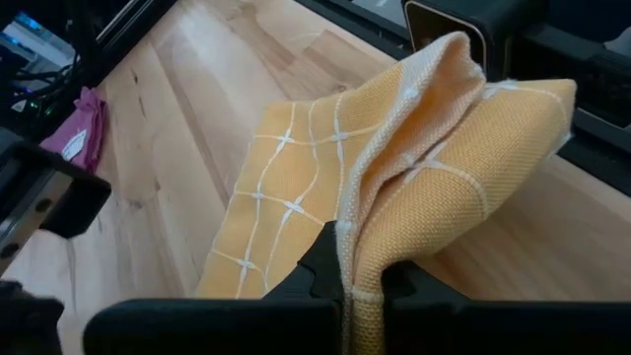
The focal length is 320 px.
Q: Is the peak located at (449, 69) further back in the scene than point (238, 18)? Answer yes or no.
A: no
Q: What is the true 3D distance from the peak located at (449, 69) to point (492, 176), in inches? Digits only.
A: 1.2
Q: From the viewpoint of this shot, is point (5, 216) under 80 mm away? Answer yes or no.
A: no
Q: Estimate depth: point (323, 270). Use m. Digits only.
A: 0.069
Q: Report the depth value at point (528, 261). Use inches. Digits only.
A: 4.5
